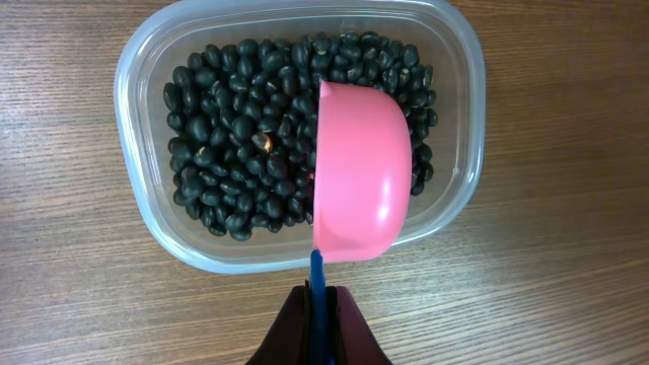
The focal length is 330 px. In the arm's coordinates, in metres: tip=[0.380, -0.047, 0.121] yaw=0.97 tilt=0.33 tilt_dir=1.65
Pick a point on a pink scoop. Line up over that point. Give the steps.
Pink scoop: pixel (363, 161)
Spot straight below the gripper: (284, 220)
Gap right in the picture ≈ 0.021 m
Gap up in the picture ≈ 0.037 m
Picture right, in the arm's axes = (cos(yaw), sin(yaw)) = (cos(0.97), sin(0.97)) = (0.565, 0.825)
Picture up, in the arm's axes = (-sin(yaw), cos(yaw)) = (-0.825, 0.565)
Move = gap right × picture right + gap up × picture up = 0.021 × (0.565, 0.825) + 0.037 × (-0.825, 0.565) = (-0.019, 0.038) m
Goal = tip + move = (0.380, -0.047) + (-0.019, 0.038) = (0.361, -0.009) m
Distance to move = √((-0.019)² + 0.038²) = 0.042 m
Lined up to begin with (within 0.02 m)? 0.042 ≥ 0.02, so no
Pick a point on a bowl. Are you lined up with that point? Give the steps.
Bowl: pixel (195, 23)
Spot straight below the gripper: (284, 220)
Gap right in the picture ≈ -0.034 m
Gap up in the picture ≈ 0.087 m
Picture right, in the arm's axes = (cos(yaw), sin(yaw)) = (cos(0.97), sin(0.97)) = (0.565, 0.825)
Picture up, in the arm's axes = (-sin(yaw), cos(yaw)) = (-0.825, 0.565)
Move = gap right × picture right + gap up × picture up = -0.034 × (0.565, 0.825) + 0.087 × (-0.825, 0.565) = (-0.091, 0.021) m
Goal = tip + move = (0.380, -0.047) + (-0.091, 0.021) = (0.289, -0.026) m
Distance to move = √((-0.091)² + 0.021²) = 0.093 m
Lined up (within 0.02 m)? 0.093 ≥ 0.02, so no
